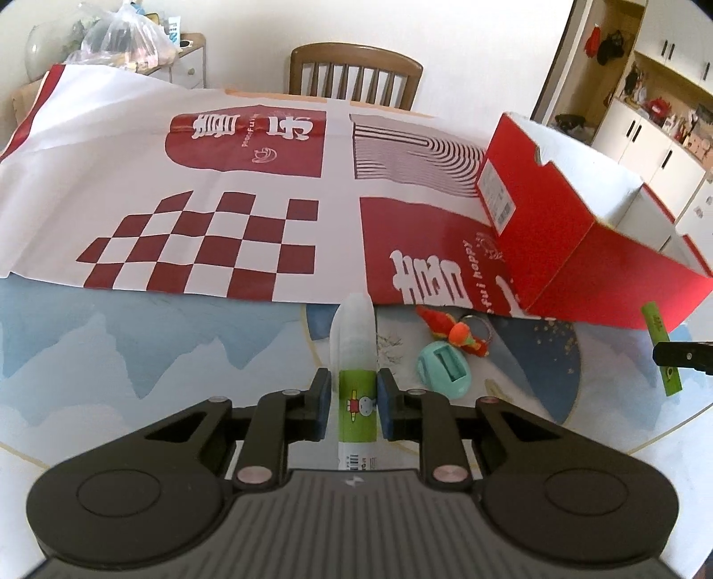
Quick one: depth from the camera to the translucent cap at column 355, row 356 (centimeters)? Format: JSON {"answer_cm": 14.5}
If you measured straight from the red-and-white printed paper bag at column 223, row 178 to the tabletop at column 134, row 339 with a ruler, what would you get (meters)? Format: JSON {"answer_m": 0.194}
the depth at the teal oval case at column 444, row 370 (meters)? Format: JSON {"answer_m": 0.197}
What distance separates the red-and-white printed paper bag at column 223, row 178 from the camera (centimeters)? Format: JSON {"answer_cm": 31.3}
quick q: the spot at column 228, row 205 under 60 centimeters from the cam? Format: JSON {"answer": true}
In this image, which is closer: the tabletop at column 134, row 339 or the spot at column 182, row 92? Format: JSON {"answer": "tabletop at column 134, row 339"}
